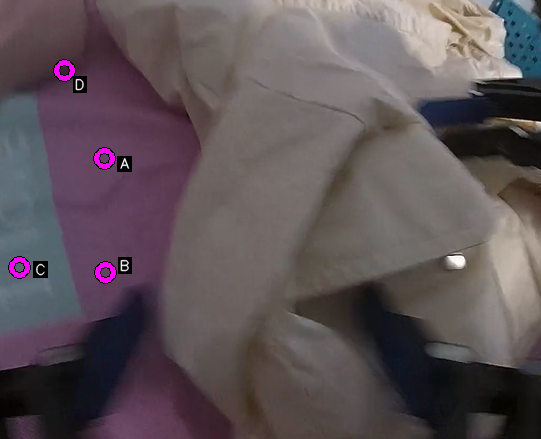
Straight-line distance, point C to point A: 7.0 cm.
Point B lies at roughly 12.7 cm from the camera.
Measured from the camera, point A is 15.0 cm away.
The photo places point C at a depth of 11.3 cm.
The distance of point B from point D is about 13.9 cm.
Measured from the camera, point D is 16.4 cm away.
